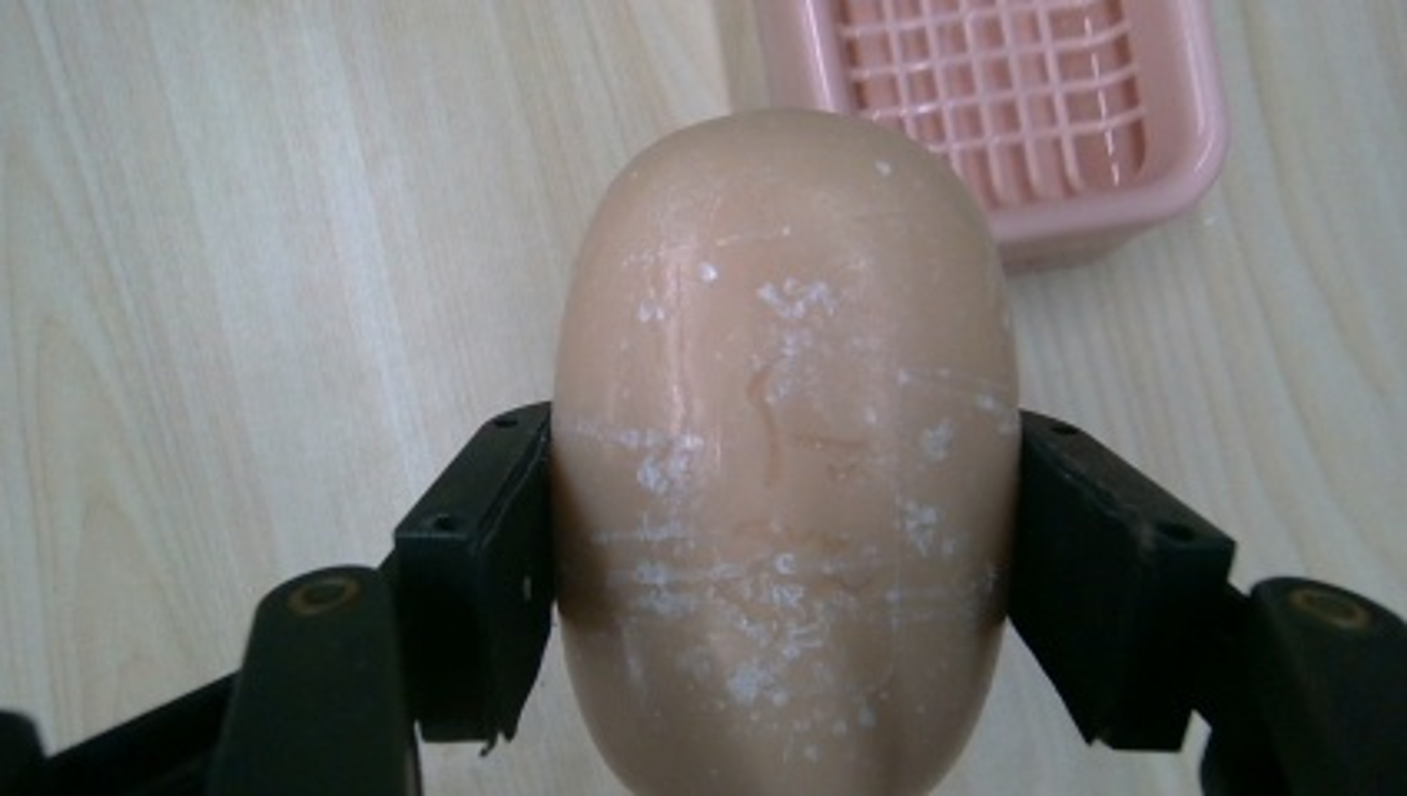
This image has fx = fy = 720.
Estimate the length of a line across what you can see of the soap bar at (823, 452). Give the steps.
Real span ≈ 5.1 cm
Edge pixels: (552, 452), (1017, 452)
Span in pixels = 1017 - 552 = 465 px
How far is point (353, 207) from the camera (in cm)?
17.3
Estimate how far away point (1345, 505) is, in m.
0.18
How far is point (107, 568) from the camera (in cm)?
16.7
